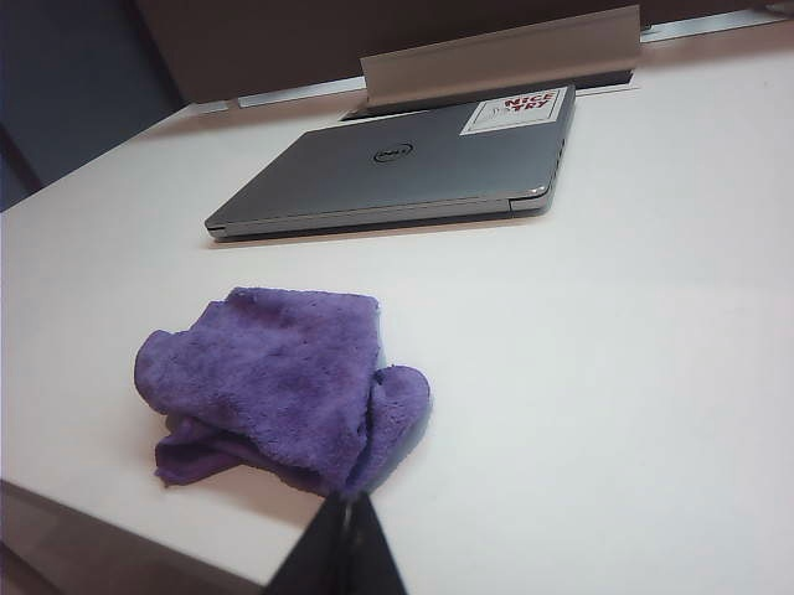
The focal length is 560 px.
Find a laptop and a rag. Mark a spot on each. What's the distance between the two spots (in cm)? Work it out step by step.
Laptop: pixel (397, 167), depth: about 52.3 cm
Rag: pixel (279, 386), depth: about 28.3 cm
Difference across the image: about 17.3 cm
Depth difference = 52.3 - 28.3 = 24.0 cm
Total distance = sqrt(difference across the image^2 + depth difference^2) = sqrt(17.3^2 + 24.0^2) = 29.6 cm
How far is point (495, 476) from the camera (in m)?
0.249
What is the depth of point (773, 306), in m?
0.287
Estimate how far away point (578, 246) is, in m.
0.376
